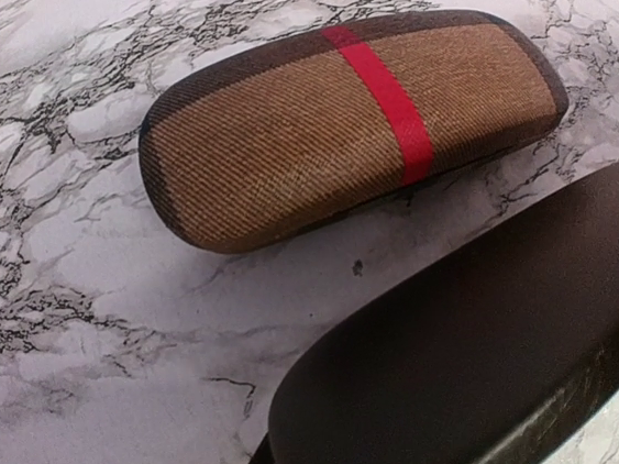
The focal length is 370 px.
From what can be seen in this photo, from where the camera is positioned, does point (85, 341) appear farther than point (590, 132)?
No

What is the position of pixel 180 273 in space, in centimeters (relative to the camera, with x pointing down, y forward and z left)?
(1.3, 11.7, 4.3)

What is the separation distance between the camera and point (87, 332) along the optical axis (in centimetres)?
11.0

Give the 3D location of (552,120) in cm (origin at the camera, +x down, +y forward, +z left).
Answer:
(-4.0, 10.9, -8.6)

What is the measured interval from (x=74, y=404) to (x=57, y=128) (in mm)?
110

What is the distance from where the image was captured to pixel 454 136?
96 millimetres

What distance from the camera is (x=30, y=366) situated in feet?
0.342

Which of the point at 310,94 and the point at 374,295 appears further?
the point at 374,295

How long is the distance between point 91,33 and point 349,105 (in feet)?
0.478

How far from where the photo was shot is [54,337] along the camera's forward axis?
0.108 metres

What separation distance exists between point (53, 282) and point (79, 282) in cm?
1.2

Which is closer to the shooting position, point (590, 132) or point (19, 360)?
point (19, 360)

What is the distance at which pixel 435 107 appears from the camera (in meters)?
0.095

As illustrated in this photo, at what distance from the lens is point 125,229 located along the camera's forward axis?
0.395 ft

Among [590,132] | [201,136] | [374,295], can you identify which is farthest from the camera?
[590,132]

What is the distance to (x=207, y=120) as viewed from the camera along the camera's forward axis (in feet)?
0.307

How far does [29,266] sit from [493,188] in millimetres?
182

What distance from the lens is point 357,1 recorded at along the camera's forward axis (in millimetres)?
157

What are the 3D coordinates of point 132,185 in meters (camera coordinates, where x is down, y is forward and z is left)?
(-0.017, 0.125, 0.065)

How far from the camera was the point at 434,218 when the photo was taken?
12.7cm

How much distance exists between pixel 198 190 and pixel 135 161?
5.6cm

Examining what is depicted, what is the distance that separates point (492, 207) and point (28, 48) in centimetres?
23.8

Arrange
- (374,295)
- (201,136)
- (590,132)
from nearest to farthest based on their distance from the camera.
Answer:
(201,136), (374,295), (590,132)
